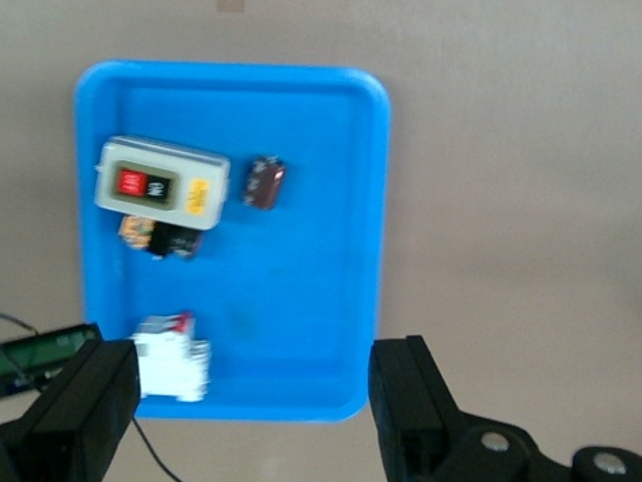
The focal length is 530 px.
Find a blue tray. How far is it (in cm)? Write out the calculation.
Pixel: (352, 242)
Opposite edges: (221, 418), (233, 64)
Size in pixels = √((233 − 221)² + (418 − 64)²) = 354 px
Physical size ≈ 32.9 cm
Depth = focal length × physical size / size in pixels = 530 × 32.9 / 354 = 49.3 cm
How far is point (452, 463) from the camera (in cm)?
9.0
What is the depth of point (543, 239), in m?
0.490
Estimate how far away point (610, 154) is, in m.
0.473
